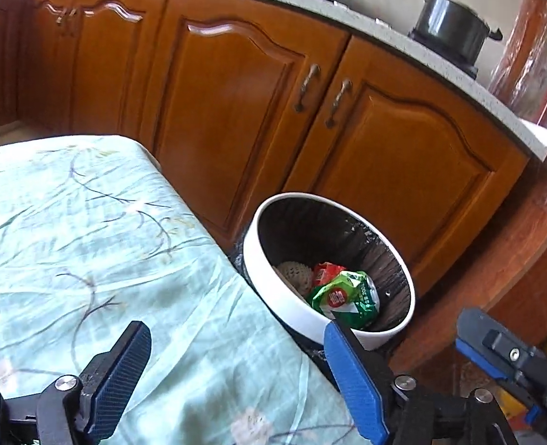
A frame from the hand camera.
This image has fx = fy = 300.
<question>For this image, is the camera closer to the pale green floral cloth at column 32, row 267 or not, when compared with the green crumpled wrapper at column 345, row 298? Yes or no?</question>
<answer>Yes.</answer>
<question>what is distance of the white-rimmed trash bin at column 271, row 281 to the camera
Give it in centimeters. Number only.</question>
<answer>24.5</answer>
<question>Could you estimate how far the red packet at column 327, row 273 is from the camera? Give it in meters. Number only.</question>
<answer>0.368</answer>
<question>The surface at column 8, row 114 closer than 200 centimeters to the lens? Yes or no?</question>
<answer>Yes.</answer>
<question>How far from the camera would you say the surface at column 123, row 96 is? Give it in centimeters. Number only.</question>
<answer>74.9</answer>
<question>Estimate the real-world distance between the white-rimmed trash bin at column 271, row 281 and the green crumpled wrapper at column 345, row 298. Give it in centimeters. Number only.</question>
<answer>13.5</answer>
